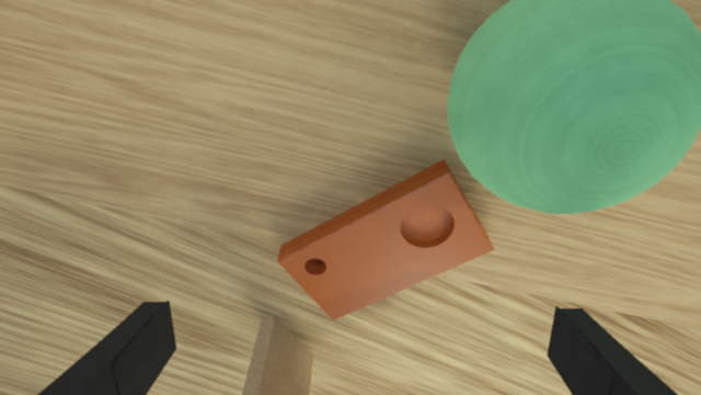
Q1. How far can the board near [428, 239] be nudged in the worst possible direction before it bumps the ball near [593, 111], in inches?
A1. 0.5

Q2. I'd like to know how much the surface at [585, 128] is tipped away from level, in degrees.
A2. 22

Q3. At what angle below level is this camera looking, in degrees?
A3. 58

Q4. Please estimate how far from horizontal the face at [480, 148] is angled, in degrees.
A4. 62

